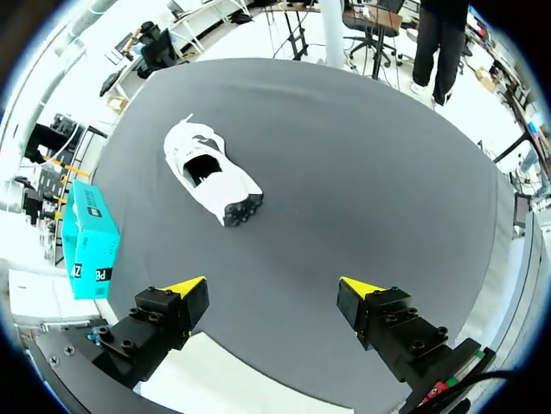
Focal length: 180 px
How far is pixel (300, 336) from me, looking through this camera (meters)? Looks like 0.246 meters.
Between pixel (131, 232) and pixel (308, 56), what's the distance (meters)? Looks like 1.407 meters.
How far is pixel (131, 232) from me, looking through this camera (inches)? The depth is 15.6 inches.
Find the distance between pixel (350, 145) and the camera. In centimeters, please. Its depth is about 29.9 centimeters.
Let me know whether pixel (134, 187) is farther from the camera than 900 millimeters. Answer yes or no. No.
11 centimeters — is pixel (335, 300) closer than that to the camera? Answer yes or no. No.
